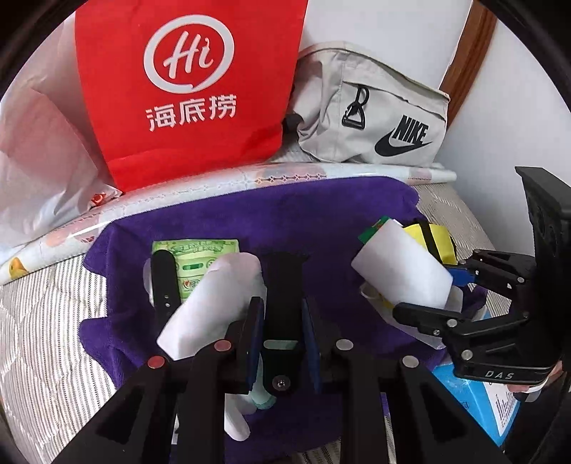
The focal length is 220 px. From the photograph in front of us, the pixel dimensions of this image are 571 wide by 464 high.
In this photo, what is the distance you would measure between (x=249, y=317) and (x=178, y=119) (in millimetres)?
204

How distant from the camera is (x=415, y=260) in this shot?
5.69 inches

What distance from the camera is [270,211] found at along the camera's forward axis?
21.1cm

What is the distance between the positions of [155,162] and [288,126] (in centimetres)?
20.1

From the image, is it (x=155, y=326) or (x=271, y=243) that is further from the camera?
(x=271, y=243)

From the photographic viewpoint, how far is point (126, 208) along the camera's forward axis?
0.164 m

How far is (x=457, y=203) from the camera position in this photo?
1.149 ft

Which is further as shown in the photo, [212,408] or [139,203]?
[139,203]

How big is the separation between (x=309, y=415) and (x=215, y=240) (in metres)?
0.155

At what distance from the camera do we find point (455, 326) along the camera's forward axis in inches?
3.87

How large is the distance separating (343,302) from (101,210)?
9.89 inches

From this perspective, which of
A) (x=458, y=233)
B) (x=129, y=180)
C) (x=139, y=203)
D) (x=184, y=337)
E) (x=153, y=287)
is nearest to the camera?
(x=184, y=337)

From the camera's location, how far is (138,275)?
5.90 inches

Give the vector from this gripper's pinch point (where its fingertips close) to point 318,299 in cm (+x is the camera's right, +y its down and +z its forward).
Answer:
(3.2, 1.0, 5.3)

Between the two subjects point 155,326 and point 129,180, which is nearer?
point 155,326

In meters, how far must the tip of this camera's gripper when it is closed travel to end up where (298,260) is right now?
0.031

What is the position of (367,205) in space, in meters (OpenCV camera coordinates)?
(0.102, -0.051, 0.246)

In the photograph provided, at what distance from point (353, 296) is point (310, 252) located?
5.9 cm

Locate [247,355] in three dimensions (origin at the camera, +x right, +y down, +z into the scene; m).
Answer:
(-0.013, 0.041, 0.076)

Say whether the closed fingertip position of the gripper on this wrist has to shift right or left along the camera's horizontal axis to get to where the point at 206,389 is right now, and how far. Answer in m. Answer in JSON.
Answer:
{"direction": "left", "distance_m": 0.023}

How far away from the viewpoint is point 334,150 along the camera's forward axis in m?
0.270

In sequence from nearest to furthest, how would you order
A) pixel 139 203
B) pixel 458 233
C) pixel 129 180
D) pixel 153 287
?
pixel 153 287 < pixel 139 203 < pixel 129 180 < pixel 458 233

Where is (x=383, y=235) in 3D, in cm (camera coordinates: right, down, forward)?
(7.7, -1.0, 15.4)

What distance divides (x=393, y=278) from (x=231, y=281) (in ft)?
0.367

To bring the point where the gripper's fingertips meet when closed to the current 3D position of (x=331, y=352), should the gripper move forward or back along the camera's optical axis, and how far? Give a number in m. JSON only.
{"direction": "back", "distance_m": 0.055}

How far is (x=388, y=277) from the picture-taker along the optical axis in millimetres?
146

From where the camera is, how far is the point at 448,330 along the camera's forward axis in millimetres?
101
